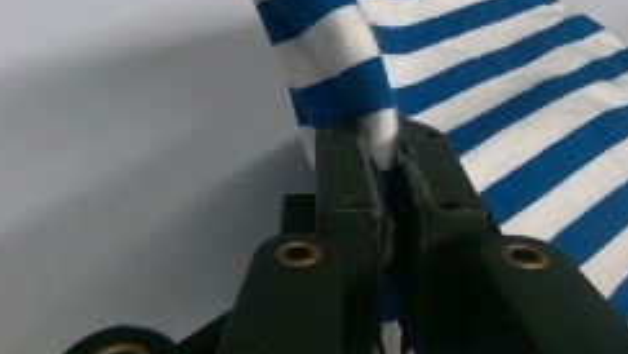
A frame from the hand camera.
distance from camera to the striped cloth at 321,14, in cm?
11 cm.
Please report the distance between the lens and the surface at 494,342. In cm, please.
7 cm.
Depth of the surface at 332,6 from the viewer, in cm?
11 cm.
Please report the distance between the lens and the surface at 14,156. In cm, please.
18 cm.
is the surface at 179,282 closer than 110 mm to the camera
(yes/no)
No.
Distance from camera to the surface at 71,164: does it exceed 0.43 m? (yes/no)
No.
